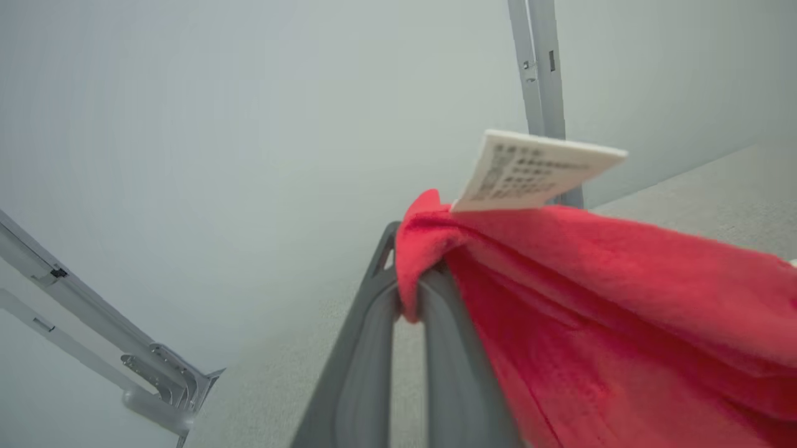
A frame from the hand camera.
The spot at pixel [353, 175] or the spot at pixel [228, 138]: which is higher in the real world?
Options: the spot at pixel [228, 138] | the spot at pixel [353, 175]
the spot at pixel [228, 138]
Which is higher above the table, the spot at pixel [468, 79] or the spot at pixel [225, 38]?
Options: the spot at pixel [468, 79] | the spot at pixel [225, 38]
the spot at pixel [225, 38]
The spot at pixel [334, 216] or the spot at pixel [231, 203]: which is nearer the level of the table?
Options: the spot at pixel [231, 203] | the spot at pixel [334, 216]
the spot at pixel [334, 216]
